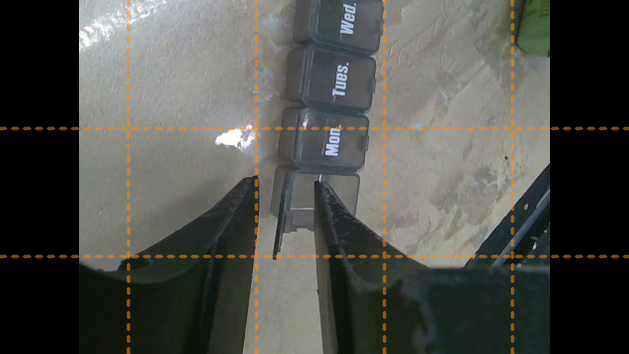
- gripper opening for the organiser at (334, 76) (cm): 2.5
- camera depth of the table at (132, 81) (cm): 15.8
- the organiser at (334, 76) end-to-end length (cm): 4.2
